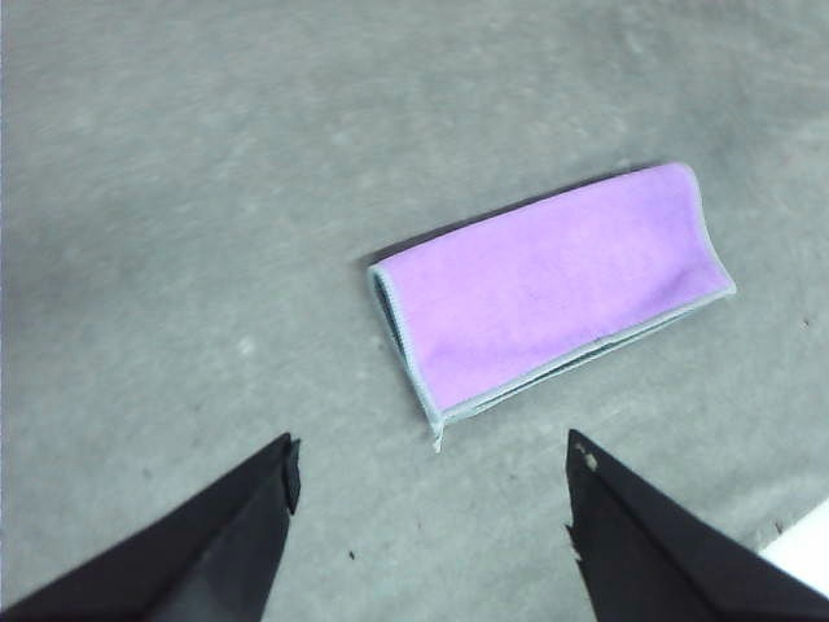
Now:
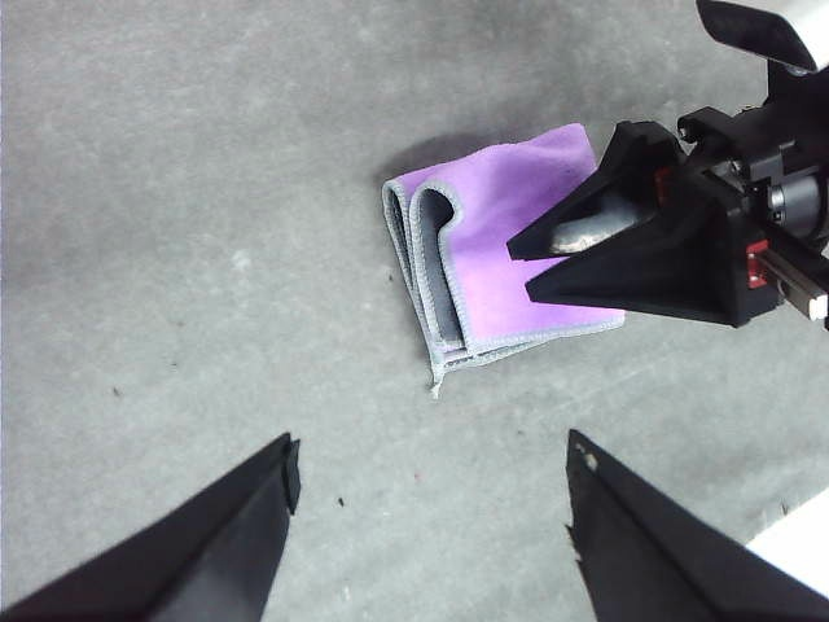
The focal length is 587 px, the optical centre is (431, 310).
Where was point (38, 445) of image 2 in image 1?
[81, 526]
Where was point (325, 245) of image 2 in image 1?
[319, 324]
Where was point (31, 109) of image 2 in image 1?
[60, 237]
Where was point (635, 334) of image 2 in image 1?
[613, 376]
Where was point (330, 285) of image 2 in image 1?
[327, 359]
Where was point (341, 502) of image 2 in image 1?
[351, 555]
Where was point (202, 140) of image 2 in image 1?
[206, 246]
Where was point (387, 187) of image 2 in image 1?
[372, 269]
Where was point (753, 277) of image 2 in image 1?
moved
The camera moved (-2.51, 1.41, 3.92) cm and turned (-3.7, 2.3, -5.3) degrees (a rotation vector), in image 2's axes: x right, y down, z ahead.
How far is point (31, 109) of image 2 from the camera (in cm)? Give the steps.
In image 1: (60, 237)
Lens distortion: small
Without the rotation = (60, 237) rotated by (3.7, -2.3, 5.3) degrees = (32, 159)
Disparity in y = 159 - 109 = 50 px
Pixels from centre = 159 - 310 = -151 px
Depth = (focal length * move down - pixels from centre * move ahead) / disparity = (587 * 1.41 - (-151) * 3.92) / 50 = (827.67 - (-591.92)) / 50 = 1419.59 / 50 = 28.4 cm
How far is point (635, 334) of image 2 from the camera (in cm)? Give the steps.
In image 1: (613, 376)
Lens distortion: small
Without the rotation = (613, 376) rotated by (3.7, -2.3, 5.3) degrees = (582, 352)
Disparity in x = 582 - 635 = -53 px
Pixels from centre = 582 - 431 = 151 px
Depth = (focal length * move right - pixels from centre * move ahead) / disparity = (587 * (-2.51) - 151 * 3.92) / (-53) = (-1473.37 - 591.92) / (-53) = -2065.29 / (-53) = 39.0 cm
